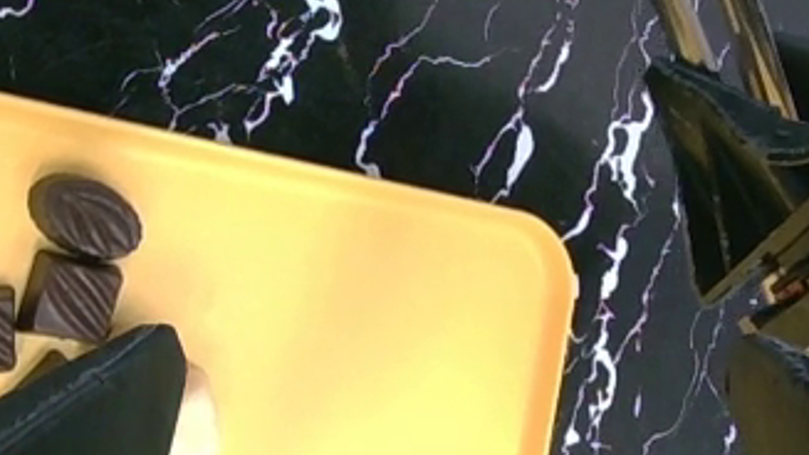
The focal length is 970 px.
**Scanning sideways across the image, starting from which edge, left or right, would the dark square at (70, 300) turn up sooner?**
Left.

**To centre the dark square in the next shot, should the wrist yaw right or left?**
Left.

